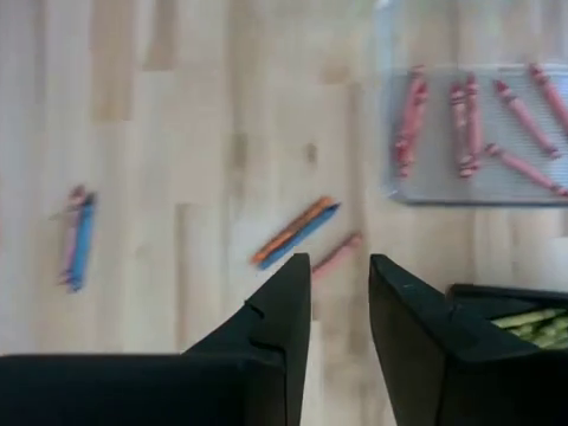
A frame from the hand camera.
(1) If the image were rotated a full 360 degrees, which side would the blue crayon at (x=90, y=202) be on, left or right?
Solution: left
(2) To drop the blue crayon out of the shot soonest, which way should the camera pan, right or left?
Solution: right
